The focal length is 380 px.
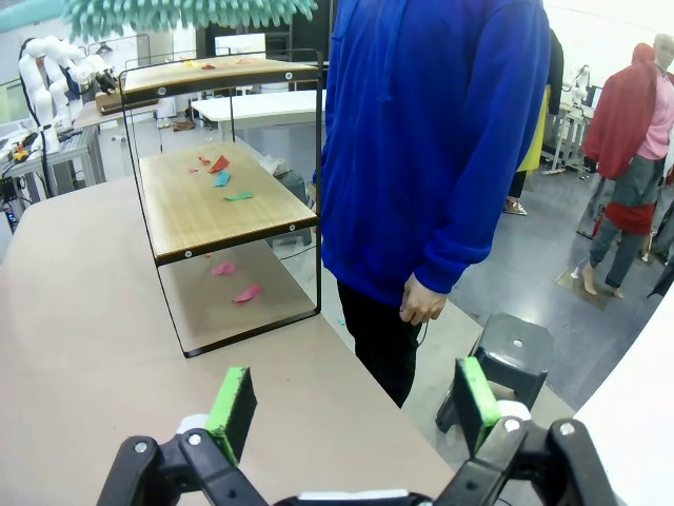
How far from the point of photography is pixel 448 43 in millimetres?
452

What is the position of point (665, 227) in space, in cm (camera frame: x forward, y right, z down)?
(213.6, 252.8, -27.6)

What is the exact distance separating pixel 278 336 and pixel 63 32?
6509mm

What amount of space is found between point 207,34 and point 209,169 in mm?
6821

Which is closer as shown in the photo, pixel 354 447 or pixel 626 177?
pixel 354 447

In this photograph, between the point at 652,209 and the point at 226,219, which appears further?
the point at 652,209

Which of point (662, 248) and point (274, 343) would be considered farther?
point (662, 248)

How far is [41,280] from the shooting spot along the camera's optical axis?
0.591 m

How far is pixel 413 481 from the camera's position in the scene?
34.7cm

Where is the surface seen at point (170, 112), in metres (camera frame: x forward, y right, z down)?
(5.112, -2.561, -2.301)

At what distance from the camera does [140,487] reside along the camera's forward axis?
8.3 centimetres

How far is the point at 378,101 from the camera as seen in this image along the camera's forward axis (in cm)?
53.8

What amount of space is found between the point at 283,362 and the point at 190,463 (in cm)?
39.7

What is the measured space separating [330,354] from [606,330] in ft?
6.006

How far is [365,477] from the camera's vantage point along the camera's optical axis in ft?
1.157

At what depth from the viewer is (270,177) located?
1.913ft

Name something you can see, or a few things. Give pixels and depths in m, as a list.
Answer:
- black stool (511, 358): 1.060 m

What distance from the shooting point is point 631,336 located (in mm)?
1580
